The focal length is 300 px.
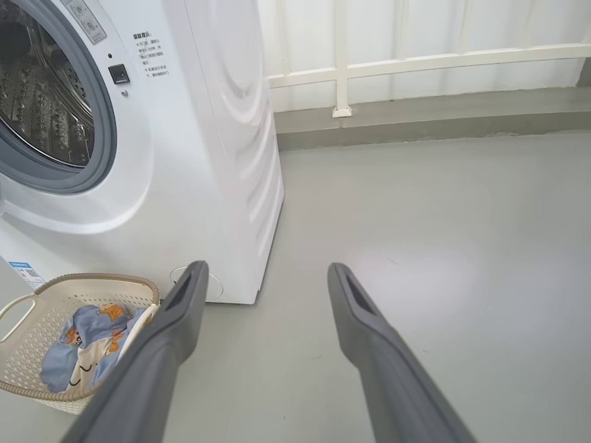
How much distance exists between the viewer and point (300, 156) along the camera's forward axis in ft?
3.71

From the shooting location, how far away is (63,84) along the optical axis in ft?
1.69

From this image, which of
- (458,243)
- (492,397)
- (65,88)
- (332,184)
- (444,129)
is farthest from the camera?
(444,129)

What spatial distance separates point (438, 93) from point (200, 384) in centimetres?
128.4

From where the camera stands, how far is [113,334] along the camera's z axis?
0.53 metres

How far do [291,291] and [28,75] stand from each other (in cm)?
65.8

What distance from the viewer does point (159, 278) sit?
580 mm

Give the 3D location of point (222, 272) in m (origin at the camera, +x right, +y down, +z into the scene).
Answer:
(-0.131, 0.093, 0.546)

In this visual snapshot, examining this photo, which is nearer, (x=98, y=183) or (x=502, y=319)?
(x=98, y=183)

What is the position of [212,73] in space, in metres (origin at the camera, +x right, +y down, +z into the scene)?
(-0.112, -0.200, 0.401)

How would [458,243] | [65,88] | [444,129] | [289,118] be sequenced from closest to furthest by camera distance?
1. [65,88]
2. [458,243]
3. [444,129]
4. [289,118]

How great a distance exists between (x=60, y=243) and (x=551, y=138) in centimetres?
135.4

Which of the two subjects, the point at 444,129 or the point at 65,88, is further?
the point at 444,129

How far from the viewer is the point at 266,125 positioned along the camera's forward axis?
26.62 inches

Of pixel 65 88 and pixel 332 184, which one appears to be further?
pixel 332 184

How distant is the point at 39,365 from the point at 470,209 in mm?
985

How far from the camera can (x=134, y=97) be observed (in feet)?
1.22

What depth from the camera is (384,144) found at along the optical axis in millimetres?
1114

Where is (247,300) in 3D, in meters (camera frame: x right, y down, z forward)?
(-0.092, 0.153, 0.590)

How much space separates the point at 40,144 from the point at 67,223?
0.16 meters

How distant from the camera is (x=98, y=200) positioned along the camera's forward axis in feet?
1.62

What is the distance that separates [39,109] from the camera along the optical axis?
517 millimetres

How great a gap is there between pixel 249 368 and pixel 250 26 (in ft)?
2.00
